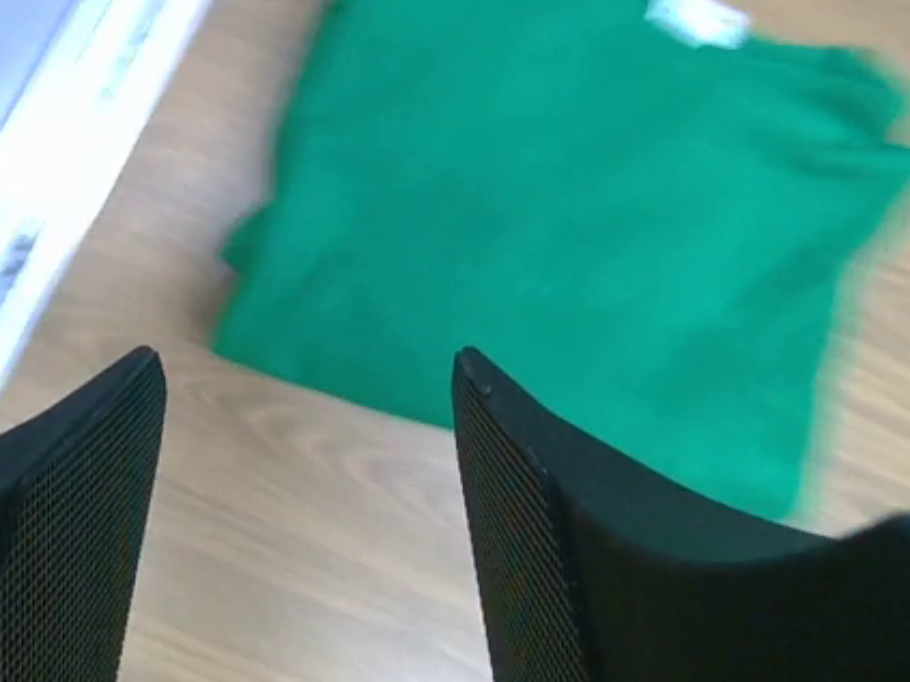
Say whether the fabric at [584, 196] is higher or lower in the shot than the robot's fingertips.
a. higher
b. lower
a

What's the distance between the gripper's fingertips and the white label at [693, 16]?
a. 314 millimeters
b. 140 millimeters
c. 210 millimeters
a

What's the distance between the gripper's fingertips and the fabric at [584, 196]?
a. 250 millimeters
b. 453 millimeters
a

